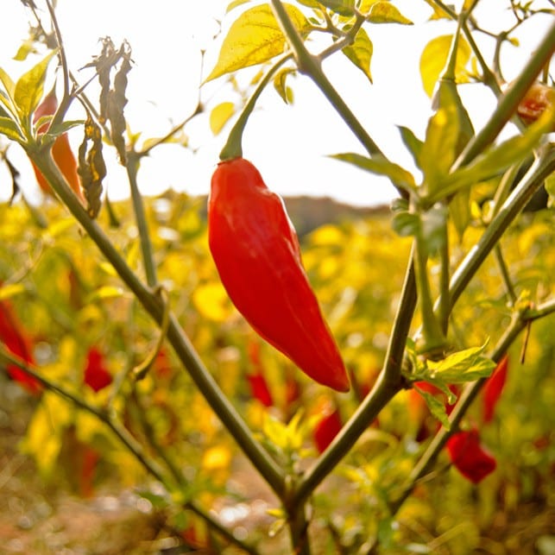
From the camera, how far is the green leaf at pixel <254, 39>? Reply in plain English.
The picture puts the green leaf at pixel <254, 39> at a depth of 45.9 centimetres.
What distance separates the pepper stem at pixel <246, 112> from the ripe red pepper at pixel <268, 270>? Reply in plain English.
The segment joining the pepper stem at pixel <246, 112> and the ripe red pepper at pixel <268, 270> has a length of 6.9 centimetres.
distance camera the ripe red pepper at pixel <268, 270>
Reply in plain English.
The ripe red pepper at pixel <268, 270> lies at roughly 46.7 centimetres from the camera.
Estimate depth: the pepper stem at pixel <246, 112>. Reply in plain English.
From the viewpoint of this photo, the pepper stem at pixel <246, 112> is 47.4 centimetres away.
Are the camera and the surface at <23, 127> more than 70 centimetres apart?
nope
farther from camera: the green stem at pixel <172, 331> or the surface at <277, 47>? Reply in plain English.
Between the green stem at pixel <172, 331> and the surface at <277, 47>, the more distant from the lens is the green stem at pixel <172, 331>.
